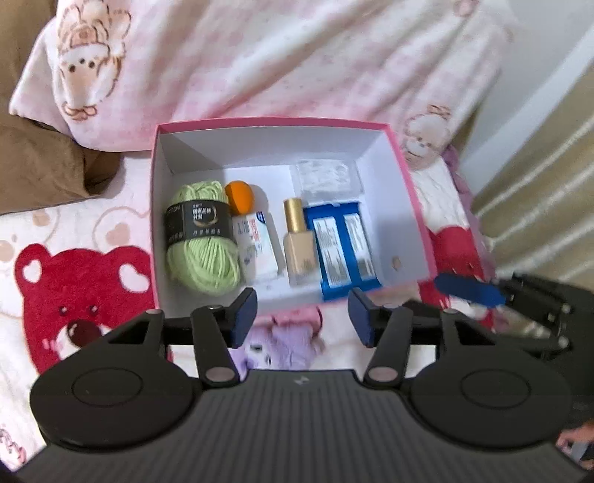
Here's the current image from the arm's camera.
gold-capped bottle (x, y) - column 299, row 245
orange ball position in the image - column 239, row 196
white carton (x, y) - column 257, row 249
